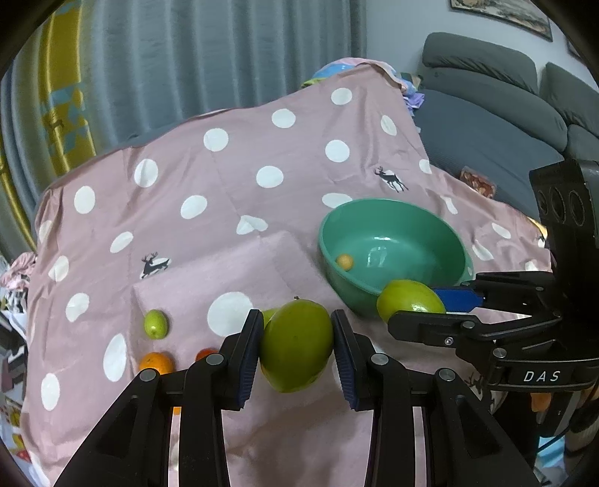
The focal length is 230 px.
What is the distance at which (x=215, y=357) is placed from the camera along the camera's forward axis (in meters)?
0.08

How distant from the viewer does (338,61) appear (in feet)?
2.01

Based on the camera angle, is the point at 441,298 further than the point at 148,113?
No

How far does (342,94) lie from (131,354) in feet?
2.56

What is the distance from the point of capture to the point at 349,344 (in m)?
0.09

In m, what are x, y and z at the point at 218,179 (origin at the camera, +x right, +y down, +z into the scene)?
(-0.194, -0.188, 0.522)

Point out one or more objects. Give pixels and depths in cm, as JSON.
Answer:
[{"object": "large green fruit", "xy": [297, 347], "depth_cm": 9.1}]

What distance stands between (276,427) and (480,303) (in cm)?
21.4

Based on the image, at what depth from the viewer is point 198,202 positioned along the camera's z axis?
494 millimetres

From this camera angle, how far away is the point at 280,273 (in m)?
0.33

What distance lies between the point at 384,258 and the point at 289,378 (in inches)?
12.19

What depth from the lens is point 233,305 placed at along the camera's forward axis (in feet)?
1.00

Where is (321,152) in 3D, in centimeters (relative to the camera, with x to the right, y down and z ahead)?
(6.5, -27.9, 57.9)

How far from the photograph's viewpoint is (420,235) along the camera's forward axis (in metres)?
0.34

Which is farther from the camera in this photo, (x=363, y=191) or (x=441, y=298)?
(x=363, y=191)

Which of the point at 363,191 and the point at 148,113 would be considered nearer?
the point at 363,191

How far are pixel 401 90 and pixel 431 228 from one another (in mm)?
578

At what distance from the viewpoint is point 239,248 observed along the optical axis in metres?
0.35
